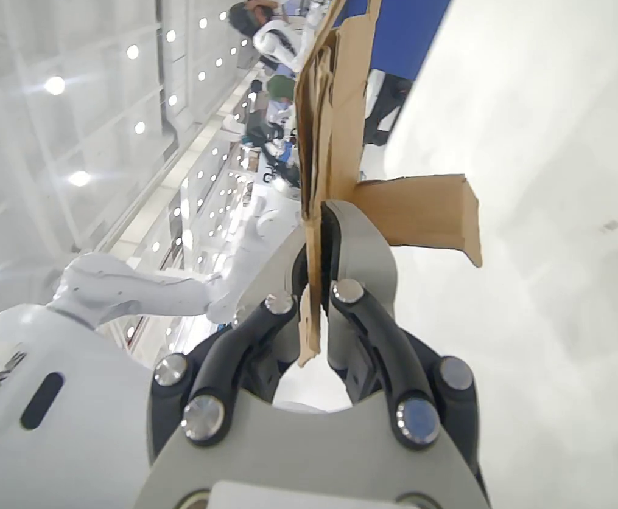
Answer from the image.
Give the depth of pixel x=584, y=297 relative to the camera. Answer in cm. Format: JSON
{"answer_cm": 20.9}
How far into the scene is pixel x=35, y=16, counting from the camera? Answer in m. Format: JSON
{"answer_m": 2.700}
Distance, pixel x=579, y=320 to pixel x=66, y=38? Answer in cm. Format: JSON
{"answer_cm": 511.2}
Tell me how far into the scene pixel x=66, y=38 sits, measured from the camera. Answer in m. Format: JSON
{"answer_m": 3.127}
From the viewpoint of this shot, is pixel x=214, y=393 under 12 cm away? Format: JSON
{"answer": true}
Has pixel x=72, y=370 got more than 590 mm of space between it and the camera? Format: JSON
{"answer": false}
